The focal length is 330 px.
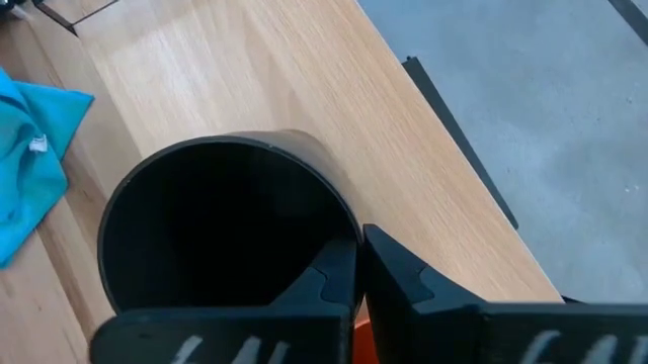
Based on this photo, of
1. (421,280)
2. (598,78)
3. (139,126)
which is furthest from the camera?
(598,78)

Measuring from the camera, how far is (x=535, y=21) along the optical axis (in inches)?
51.08

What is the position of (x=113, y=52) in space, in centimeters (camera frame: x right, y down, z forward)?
(-16.5, -10.0, 24.7)

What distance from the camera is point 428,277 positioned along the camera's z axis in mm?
69

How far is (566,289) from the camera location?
1146 millimetres

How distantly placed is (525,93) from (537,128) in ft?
0.475

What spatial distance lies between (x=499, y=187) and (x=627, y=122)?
55.8 cm

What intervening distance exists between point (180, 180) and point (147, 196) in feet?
0.046

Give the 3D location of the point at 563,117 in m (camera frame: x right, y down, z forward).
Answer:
(0.889, -0.250, 1.238)

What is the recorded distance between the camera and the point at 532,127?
1235 millimetres

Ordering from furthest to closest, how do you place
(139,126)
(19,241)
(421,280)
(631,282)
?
(631,282), (19,241), (139,126), (421,280)

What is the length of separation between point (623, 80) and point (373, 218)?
156.7 cm

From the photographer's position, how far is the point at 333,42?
24.0 centimetres

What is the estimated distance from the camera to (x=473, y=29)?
1297 mm

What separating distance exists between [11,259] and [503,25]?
1578 mm

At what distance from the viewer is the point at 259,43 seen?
244mm

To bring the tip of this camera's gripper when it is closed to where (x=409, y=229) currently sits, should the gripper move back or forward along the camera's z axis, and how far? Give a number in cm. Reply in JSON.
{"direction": "forward", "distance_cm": 11.2}

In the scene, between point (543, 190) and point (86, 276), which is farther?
point (543, 190)

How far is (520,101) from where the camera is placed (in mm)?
1251

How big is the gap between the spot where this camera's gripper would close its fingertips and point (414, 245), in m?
0.122

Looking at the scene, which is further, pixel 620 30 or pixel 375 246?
pixel 620 30

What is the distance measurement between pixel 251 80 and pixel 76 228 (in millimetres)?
307

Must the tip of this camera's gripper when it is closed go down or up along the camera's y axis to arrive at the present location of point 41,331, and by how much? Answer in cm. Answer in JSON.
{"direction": "down", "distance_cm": 14.7}

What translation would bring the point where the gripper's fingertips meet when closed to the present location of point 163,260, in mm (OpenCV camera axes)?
(-72, 10, 11)

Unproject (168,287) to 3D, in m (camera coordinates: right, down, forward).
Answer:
(-0.059, 0.038, 0.118)

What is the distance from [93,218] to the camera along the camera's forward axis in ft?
1.255
